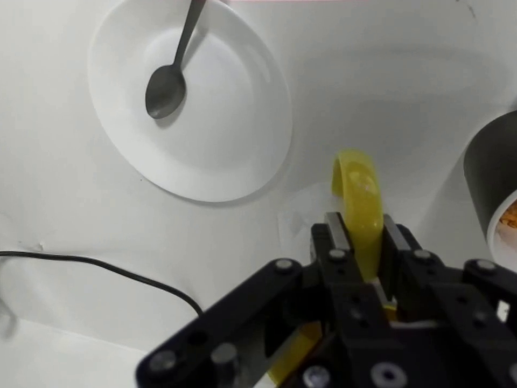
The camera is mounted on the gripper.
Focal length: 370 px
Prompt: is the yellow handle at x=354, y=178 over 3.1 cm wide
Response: No.

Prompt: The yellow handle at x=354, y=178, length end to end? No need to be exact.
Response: 6 cm.

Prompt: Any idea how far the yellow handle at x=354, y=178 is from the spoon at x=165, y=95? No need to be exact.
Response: 22 cm.

